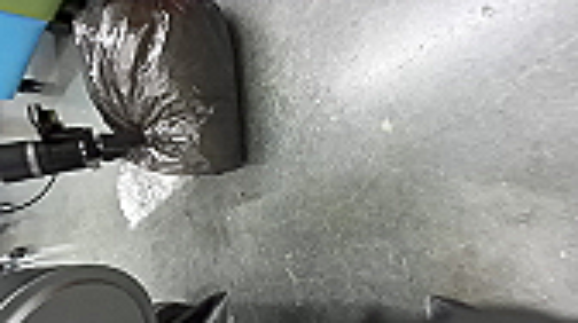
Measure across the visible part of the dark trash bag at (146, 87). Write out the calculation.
Real span ~ 22.0 cm
Endpoints: (91, 87), (235, 87)
Apparent span = 235 - 91 = 144 px
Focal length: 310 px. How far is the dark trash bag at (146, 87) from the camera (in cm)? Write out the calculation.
Distance = focal length * real span / apparent span = 310 * 22.0 / 144 = 47.4 cm
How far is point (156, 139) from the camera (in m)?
0.47
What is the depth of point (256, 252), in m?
0.57
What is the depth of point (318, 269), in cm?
48.6
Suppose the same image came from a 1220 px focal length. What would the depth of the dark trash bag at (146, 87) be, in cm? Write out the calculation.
Distance = focal length * real span / apparent span = 1220 * 22.0 / 144 = 186.4 cm
